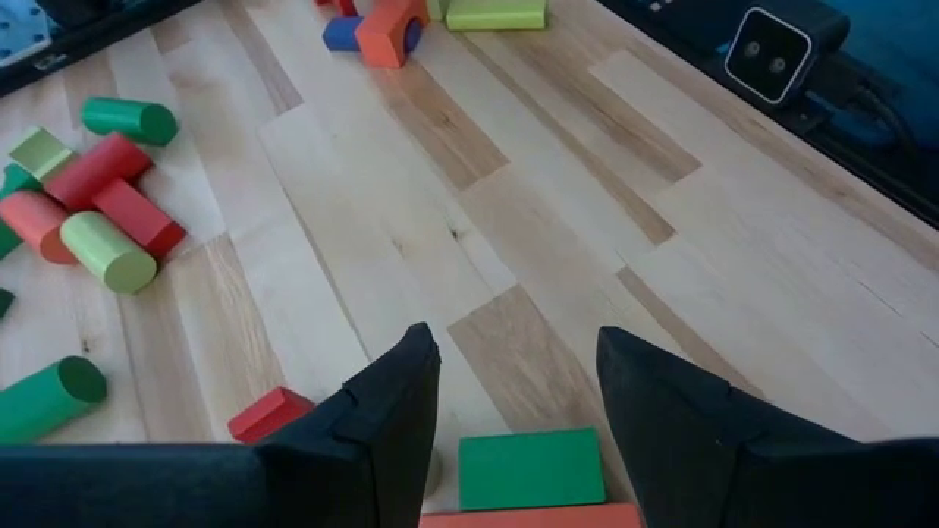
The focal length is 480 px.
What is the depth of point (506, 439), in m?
0.208
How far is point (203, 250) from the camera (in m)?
0.309
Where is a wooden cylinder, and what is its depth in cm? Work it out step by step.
Position in the image: (34, 214)
Edges: (28, 242), (59, 207)
Size in the image = √((59 − 28)² + (242 − 207)²) = 47 px
Physical size ≈ 2.9 cm
Depth = focal length × physical size / size in the image = 480 × 2.9 / 47 = 29.6 cm
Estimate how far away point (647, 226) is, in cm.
26.4
